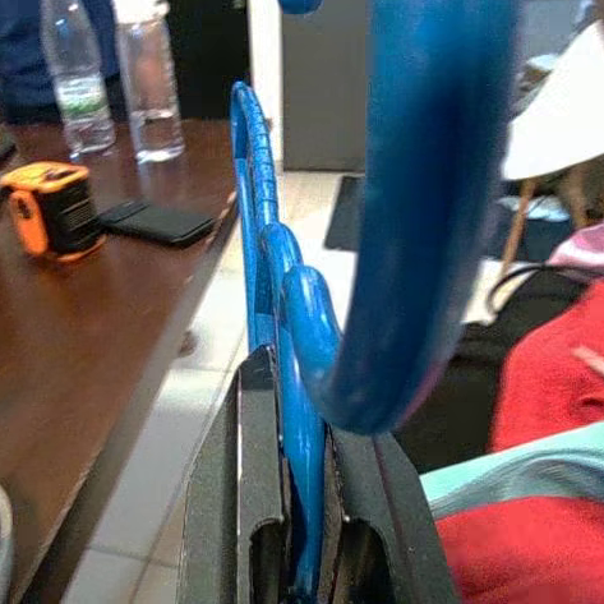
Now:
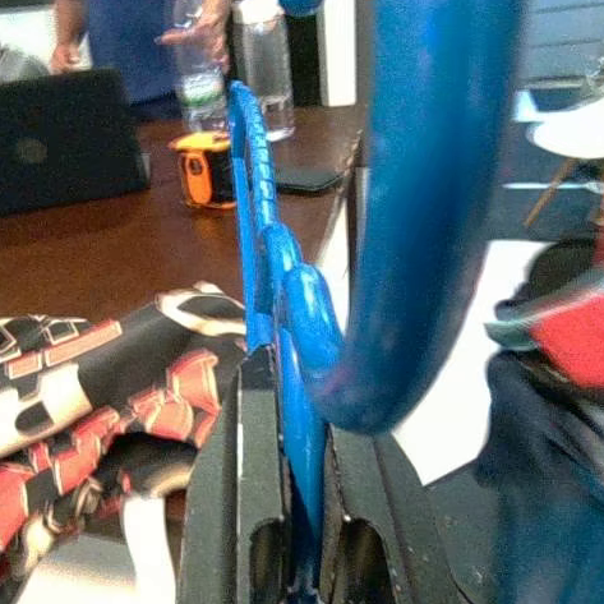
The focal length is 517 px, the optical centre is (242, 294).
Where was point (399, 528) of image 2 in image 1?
on the gripper
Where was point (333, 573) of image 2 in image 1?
on the gripper
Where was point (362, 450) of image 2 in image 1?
on the gripper
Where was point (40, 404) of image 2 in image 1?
out of view
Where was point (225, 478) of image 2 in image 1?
on the gripper
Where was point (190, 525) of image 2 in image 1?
on the gripper
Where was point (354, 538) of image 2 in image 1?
on the gripper
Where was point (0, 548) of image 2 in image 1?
out of view
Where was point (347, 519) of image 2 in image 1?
on the gripper
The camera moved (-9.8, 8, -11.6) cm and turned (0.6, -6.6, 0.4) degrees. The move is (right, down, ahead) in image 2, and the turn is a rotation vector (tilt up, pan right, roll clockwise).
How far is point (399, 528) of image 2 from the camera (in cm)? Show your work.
Match in image 1: it moves with the camera, so can't triangulate
Depth by eye ~ 6.6 cm
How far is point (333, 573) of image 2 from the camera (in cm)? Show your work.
Match in image 1: it moves with the camera, so can't triangulate
Depth by eye ~ 6.9 cm
